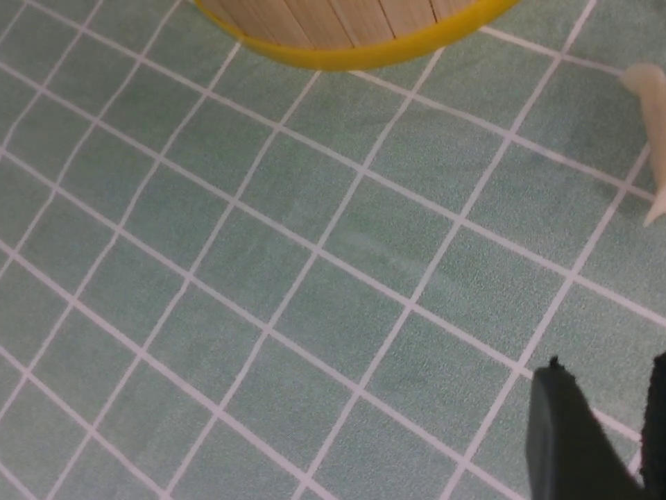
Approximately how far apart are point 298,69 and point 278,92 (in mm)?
15

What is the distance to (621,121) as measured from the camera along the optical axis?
24.3cm

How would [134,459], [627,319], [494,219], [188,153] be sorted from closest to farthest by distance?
[627,319] < [494,219] < [134,459] < [188,153]

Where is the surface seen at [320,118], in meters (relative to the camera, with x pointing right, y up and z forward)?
(-0.006, 0.061, 0.294)

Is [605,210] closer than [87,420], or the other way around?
[605,210]

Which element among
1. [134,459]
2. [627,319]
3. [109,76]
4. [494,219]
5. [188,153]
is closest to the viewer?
[627,319]

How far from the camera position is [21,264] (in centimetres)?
33.5

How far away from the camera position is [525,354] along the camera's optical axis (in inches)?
9.15

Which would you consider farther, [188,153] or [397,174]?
[188,153]

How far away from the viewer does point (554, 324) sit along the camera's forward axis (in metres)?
0.23

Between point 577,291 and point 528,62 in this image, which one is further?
point 528,62

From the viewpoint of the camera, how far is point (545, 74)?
0.26 m

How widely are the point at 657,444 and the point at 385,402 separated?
151 millimetres

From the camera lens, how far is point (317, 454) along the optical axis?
250mm

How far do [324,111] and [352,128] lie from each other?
0.058 feet

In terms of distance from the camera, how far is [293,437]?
25.6 cm

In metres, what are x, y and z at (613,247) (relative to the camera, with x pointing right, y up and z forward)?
(0.105, 0.001, 0.231)

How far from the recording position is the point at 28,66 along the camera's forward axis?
14.82 inches

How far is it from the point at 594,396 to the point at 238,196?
0.18 m

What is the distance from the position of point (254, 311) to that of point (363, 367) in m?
0.06

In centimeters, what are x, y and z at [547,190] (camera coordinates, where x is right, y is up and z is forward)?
(8.5, 2.3, 24.6)

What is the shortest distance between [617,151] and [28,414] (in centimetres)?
28.8

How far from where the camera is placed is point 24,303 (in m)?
0.33
